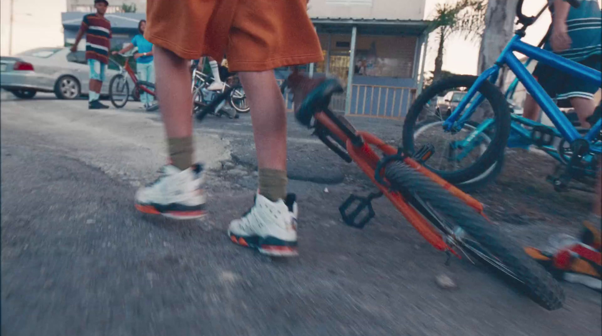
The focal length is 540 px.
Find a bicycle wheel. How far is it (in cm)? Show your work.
Pixel: (475, 234)
Edge pixels: (387, 166), (561, 303)
Apparent size = √((561 − 387)² + (303 − 166)²) = 221 px
Physical size ≈ 48.2 cm
Depth = focal length × physical size ÷ apparent size = 540 × 48.2 ÷ 221 = 117.8 cm
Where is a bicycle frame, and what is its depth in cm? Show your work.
Pixel: (370, 165)
Edge pixels: (317, 112), (459, 256)
Apparent size = √((459 − 317)² + (256 − 112)²) = 202 px
Physical size ≈ 52.5 cm
Depth = focal length × physical size ÷ apparent size = 540 × 52.5 ÷ 202 = 140.3 cm
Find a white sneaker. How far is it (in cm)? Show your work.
Pixel: (174, 194)
Edge pixels: (135, 203), (200, 187)
Apparent size = √((200 − 135)² + (203 − 187)²) = 67 px
Physical size ≈ 16.2 cm
Depth = focal length × physical size ÷ apparent size = 540 × 16.2 ÷ 67 = 130.6 cm
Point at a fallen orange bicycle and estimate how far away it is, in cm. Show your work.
Pixel: (420, 199)
Edge pixels: (224, 94), (561, 301)
Apparent size = √((561 − 224)² + (301 − 94)²) = 395 px
Physical size ≈ 92.4 cm
Depth = focal length × physical size ÷ apparent size = 540 × 92.4 ÷ 395 = 126.3 cm
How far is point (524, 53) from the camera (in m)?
1.88
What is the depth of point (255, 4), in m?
1.21
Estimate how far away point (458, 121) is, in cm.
201.3
